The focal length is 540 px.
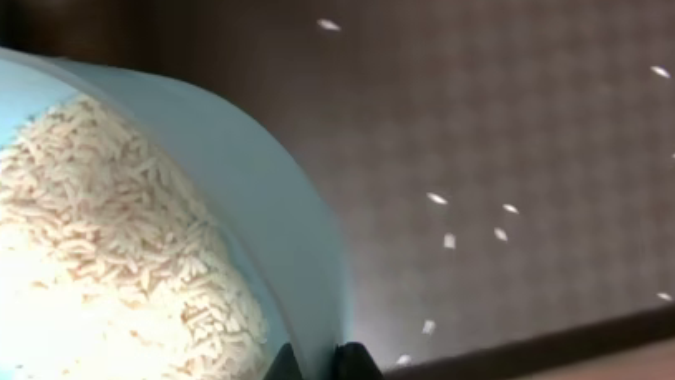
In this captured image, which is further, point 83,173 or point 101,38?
point 101,38

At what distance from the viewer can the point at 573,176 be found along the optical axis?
0.857ft

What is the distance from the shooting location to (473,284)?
0.257 metres

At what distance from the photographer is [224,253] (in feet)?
0.375

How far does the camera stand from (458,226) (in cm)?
25.3

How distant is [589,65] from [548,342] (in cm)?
13.5

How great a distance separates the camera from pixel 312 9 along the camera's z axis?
0.233 metres

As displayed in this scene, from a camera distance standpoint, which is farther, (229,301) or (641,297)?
(641,297)

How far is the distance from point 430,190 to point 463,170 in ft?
0.060

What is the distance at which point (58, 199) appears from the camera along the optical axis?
0.120 metres

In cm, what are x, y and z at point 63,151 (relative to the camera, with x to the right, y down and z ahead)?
(-6.1, -0.9, 11.8)

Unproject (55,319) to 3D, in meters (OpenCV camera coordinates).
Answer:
(-0.066, 0.030, 0.125)

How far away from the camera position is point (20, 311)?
126 millimetres

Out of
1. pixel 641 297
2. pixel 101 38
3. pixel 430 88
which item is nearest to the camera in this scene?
pixel 101 38

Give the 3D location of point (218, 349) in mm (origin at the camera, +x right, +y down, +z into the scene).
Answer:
(-27, 35, 119)

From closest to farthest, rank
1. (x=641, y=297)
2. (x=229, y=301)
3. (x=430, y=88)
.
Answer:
(x=229, y=301) → (x=430, y=88) → (x=641, y=297)

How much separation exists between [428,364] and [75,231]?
7.33 inches

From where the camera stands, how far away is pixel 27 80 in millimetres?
110

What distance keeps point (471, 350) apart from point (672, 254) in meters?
0.115

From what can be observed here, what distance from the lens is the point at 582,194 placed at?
0.863 feet

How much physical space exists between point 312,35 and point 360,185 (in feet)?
0.227

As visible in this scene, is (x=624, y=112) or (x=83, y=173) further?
(x=624, y=112)

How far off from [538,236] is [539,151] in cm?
4.1
